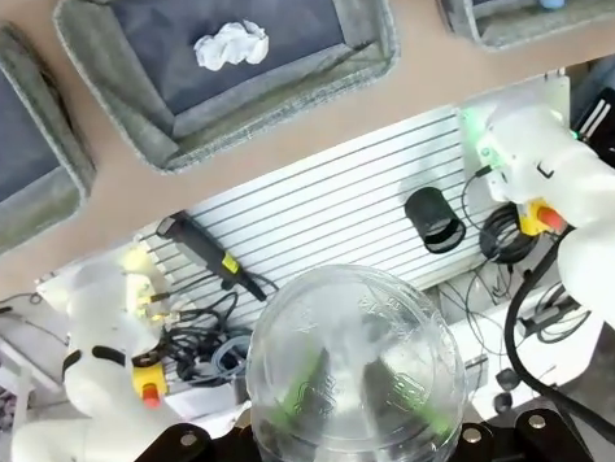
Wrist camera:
Operator: The point at (x=474, y=288) further away than the point at (x=190, y=296)?
1) Yes
2) No
Robot: 1) Yes
Operator: Using depth, how far is the point at (x=190, y=296) from the point at (x=112, y=171)?
1) 383 mm
2) 243 mm
Robot: 1) 383 mm
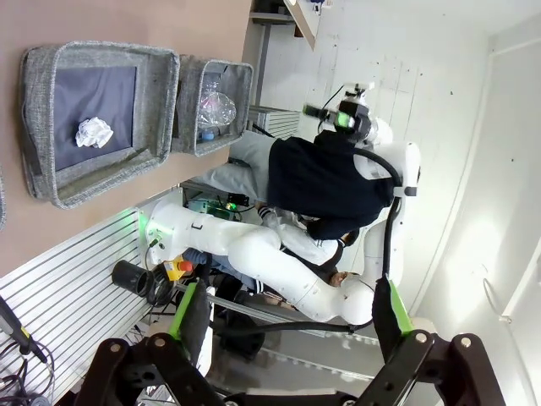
Operator: The point at (x=506, y=381) further away than the point at (x=221, y=375)?
1) No
2) Yes
Robot: 1) No
Operator: Using depth, how far is the point at (x=383, y=11) from the point at (x=506, y=381)?
1) 3644 mm
2) 7415 mm
Robot: 1) 3644 mm
